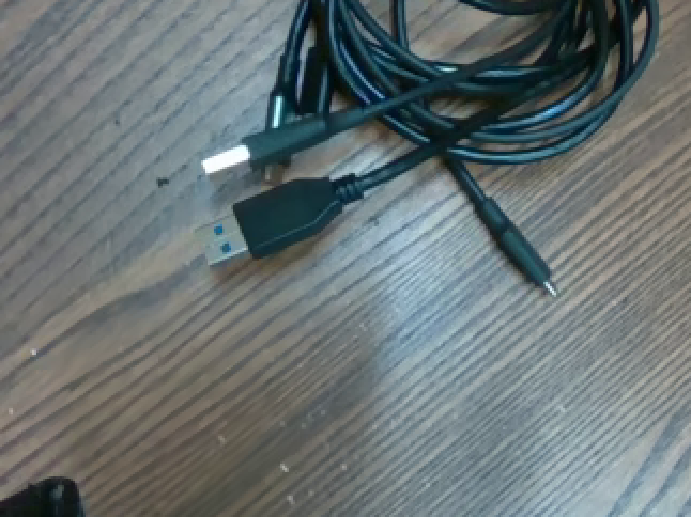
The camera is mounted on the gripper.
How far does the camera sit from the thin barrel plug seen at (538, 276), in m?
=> 0.232 m
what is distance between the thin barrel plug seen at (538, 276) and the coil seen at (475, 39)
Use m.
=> 0.088 m
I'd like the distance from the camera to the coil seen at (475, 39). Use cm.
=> 24.6 cm
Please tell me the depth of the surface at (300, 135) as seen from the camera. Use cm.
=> 20.7 cm
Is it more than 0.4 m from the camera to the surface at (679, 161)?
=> No
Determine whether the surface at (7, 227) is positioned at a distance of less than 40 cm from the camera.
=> Yes
